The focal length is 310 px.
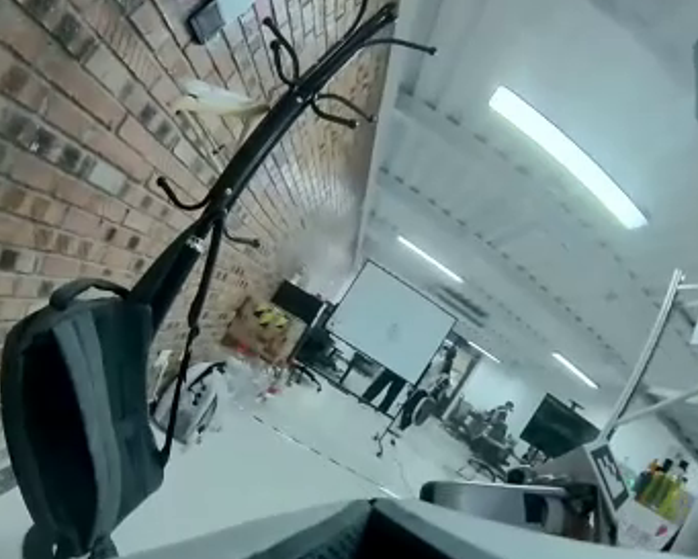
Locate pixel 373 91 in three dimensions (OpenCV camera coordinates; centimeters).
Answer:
(13.5, -117.6, 186.6)

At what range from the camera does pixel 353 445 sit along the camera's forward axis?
267.4cm

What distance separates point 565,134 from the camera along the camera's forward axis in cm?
141.3

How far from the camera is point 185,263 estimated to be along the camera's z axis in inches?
23.09

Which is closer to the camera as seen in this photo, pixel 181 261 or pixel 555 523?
pixel 555 523

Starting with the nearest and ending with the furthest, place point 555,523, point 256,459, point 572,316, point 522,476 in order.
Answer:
1. point 555,523
2. point 522,476
3. point 256,459
4. point 572,316

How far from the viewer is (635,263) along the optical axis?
7.191 feet

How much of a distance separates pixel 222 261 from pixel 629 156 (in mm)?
2526

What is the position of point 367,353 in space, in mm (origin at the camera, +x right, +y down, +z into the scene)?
(187, 756, 3123)

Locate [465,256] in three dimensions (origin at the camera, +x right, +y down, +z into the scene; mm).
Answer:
(1633, -359, 4264)

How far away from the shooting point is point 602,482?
0.483 ft

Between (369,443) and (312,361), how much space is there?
141.3 centimetres

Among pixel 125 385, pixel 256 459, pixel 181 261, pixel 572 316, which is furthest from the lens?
pixel 572 316

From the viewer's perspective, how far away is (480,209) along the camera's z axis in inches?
134.46

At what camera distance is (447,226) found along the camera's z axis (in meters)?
3.98

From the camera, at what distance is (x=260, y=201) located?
4.857 feet

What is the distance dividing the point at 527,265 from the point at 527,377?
161.6 centimetres

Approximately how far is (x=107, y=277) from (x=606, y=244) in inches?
133.58

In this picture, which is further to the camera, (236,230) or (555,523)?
(236,230)

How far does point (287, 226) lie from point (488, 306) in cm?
329.4

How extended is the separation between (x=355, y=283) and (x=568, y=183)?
2.18 metres

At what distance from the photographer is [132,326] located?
46.9 centimetres

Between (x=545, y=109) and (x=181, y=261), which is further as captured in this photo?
(x=545, y=109)
